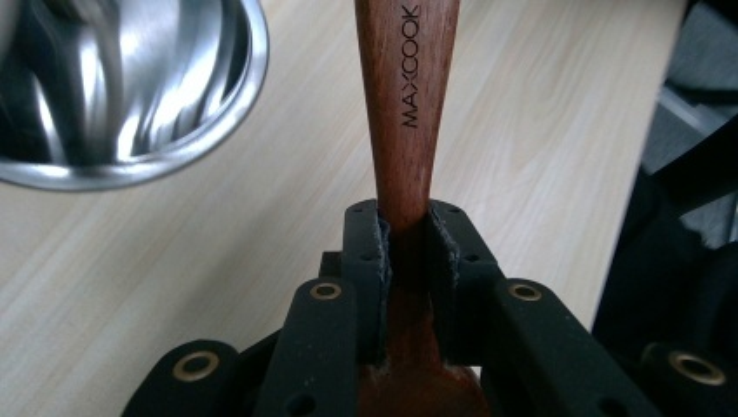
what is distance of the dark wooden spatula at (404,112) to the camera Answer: 0.082m
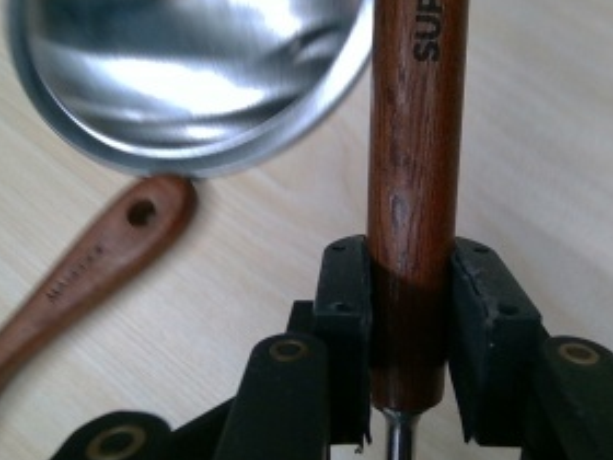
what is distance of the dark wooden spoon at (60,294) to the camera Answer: 0.164m
